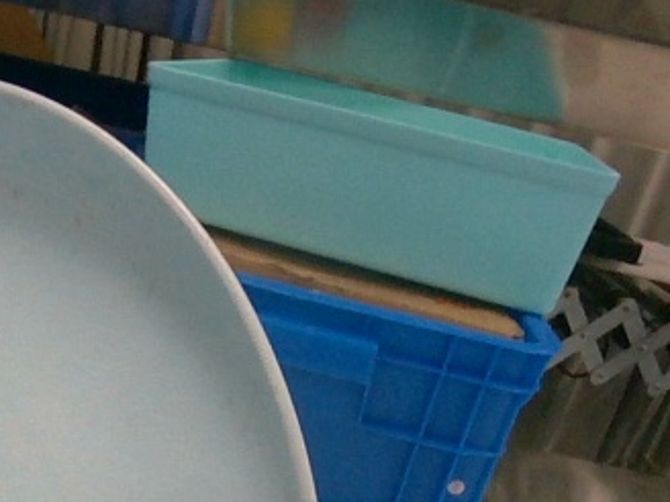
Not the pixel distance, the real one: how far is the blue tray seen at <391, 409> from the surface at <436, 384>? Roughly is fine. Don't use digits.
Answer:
thirty-two millimetres
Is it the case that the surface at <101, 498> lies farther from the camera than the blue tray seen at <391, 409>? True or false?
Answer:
false
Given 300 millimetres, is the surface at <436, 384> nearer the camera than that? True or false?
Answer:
false
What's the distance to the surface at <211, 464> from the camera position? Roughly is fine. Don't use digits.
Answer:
one hundred seven millimetres
